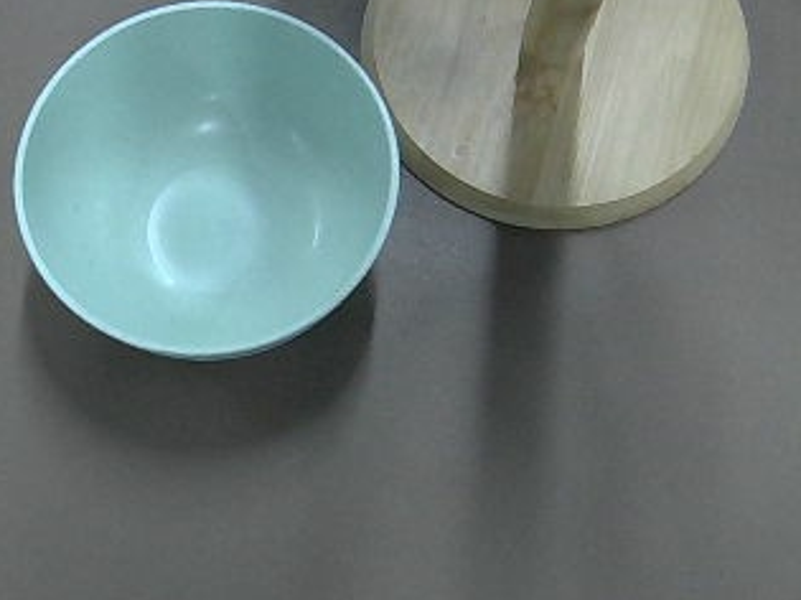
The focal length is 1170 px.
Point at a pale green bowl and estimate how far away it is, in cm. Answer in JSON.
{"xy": [207, 156], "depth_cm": 45.3}
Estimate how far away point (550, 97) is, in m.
0.452
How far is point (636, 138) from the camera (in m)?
0.446
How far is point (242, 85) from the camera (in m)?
0.441
